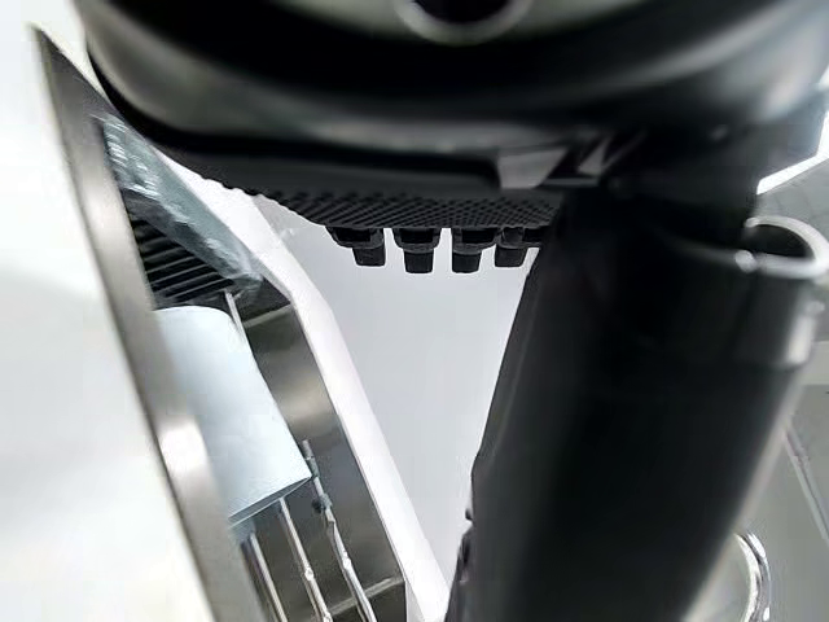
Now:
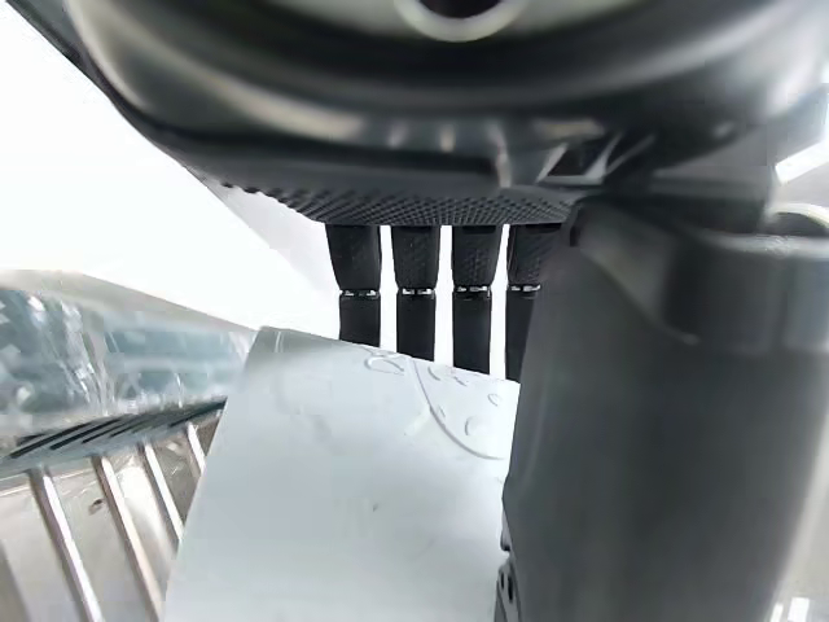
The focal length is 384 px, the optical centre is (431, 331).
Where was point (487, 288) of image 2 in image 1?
hidden
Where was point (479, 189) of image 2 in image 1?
on the gripper
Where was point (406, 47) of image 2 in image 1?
on the gripper
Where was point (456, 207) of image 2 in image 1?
on the gripper
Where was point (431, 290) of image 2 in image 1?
hidden
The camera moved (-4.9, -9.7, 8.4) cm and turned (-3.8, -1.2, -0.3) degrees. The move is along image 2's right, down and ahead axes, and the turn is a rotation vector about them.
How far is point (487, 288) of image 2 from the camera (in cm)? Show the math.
Match in image 1: hidden, so can't triangulate
Estimated depth ~ 13.4 cm
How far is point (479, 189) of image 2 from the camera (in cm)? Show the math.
Match in image 1: it moves with the camera, so can't triangulate
Estimated depth ~ 6.0 cm
